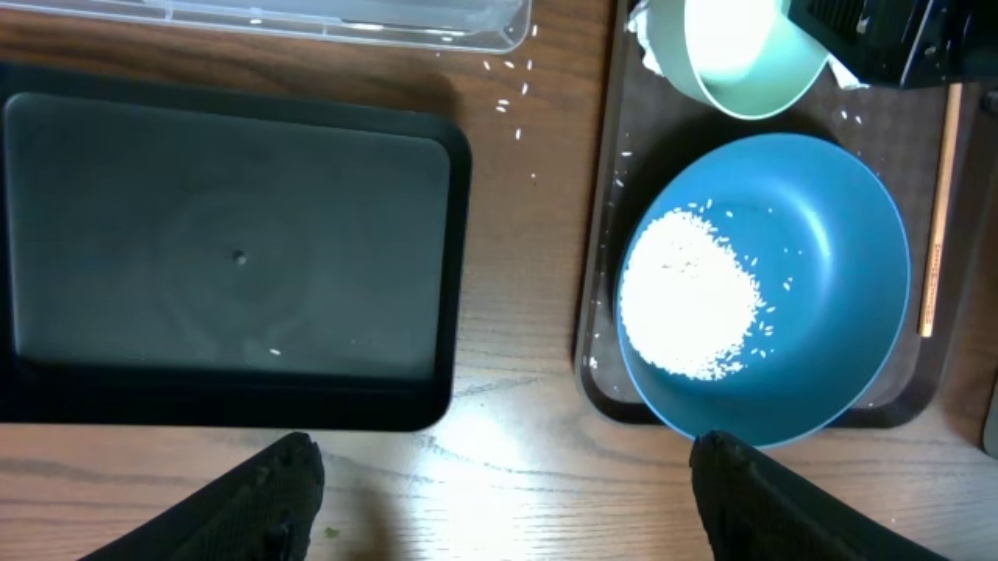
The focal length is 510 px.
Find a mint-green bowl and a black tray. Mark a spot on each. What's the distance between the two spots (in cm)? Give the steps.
Mint-green bowl: pixel (739, 59), depth: about 32.8 cm
Black tray: pixel (234, 231), depth: about 30.1 cm
Difference across the image: about 33.5 cm
Depth difference = 32.8 - 30.1 = 2.7 cm
Straight-line distance = sqrt(difference across the image^2 + depth difference^2) = sqrt(33.5^2 + 2.7^2) = 33.6 cm
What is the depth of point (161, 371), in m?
0.31
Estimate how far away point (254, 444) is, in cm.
32.8
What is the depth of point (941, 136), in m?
0.36
